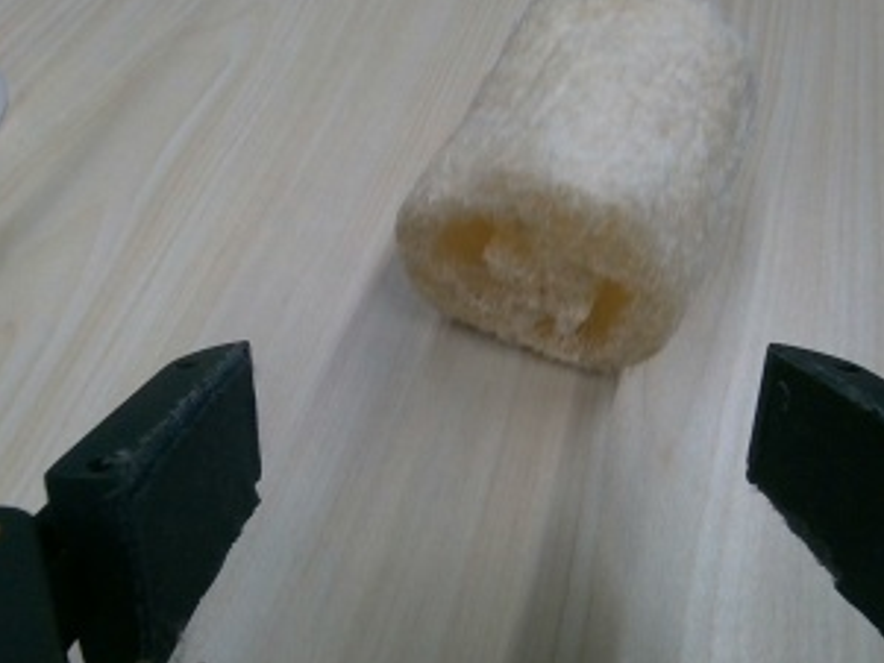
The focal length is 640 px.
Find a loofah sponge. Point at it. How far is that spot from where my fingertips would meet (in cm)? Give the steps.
Where the fingertips would meet: at (503, 380), depth ≈ 11.4 cm
Loofah sponge: at (565, 221), depth ≈ 11.1 cm
Ahead = object depth - fingertip depth = 11.1 - 11.4 = -0.3 cm
Right of the fingertips ≈ 1.1 cm
Down from the fingertips ≈ -2.8 cm
Distance = √(ahead² + right² + down²) = √((-0.3)² + 1.1² + (-2.8)²) = 3.0 cm
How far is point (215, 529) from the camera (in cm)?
8.0
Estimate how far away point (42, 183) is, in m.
0.190
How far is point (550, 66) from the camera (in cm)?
12.9
